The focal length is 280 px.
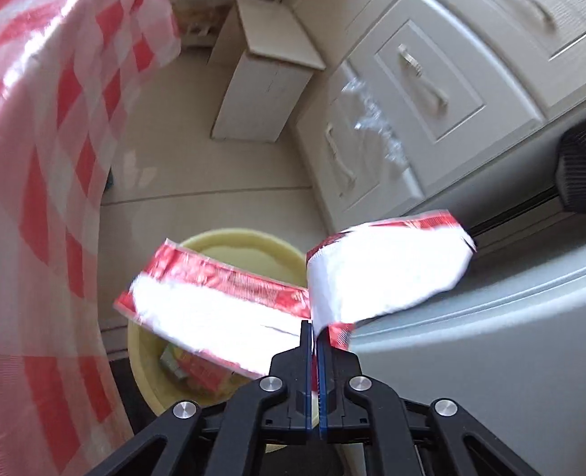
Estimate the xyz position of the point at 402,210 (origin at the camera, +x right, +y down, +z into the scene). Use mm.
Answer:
(172, -46, 412)

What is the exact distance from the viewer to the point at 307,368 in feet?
0.277

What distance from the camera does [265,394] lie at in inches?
2.72

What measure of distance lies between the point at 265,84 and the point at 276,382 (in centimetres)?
56.9

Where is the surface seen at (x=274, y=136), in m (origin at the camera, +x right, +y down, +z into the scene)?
(-0.049, -0.261, 0.679)

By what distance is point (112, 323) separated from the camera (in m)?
0.379

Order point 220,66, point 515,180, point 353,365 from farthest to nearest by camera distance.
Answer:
point 220,66 → point 515,180 → point 353,365

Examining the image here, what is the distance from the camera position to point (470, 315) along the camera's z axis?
0.231 meters

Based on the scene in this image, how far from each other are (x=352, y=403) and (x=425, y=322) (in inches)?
10.75

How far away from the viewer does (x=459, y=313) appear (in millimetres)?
260

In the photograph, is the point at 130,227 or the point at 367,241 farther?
the point at 130,227

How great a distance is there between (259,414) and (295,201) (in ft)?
1.989

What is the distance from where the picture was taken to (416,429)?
5.8 centimetres

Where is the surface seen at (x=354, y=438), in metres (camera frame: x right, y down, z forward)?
(0.017, 0.057, 0.062)

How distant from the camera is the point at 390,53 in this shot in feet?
1.200

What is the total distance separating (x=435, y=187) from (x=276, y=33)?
464 millimetres

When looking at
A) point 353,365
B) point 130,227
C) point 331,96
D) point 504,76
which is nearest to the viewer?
point 353,365

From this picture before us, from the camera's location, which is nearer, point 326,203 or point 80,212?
point 80,212

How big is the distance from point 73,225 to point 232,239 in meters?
0.172

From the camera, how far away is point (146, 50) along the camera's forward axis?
12.74 inches

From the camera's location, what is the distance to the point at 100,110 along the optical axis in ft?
0.828

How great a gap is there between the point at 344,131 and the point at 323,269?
0.450 metres

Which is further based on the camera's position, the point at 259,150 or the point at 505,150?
the point at 259,150
